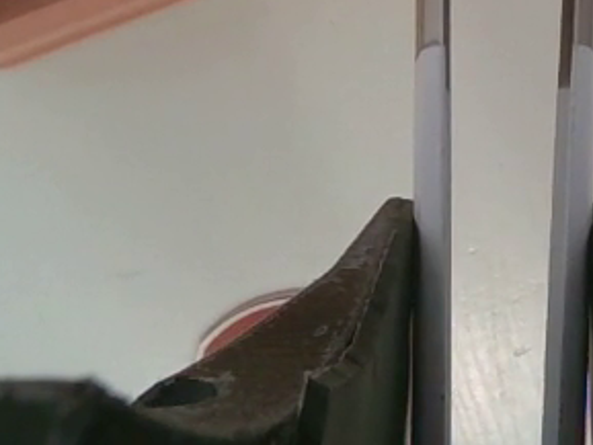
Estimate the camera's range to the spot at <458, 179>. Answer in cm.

approximately 28cm

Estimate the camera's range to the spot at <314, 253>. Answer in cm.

approximately 30cm

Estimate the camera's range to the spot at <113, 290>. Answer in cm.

approximately 33cm

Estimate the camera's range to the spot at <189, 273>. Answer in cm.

approximately 32cm

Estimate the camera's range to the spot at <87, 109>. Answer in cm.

approximately 30cm

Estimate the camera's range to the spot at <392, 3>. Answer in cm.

approximately 26cm

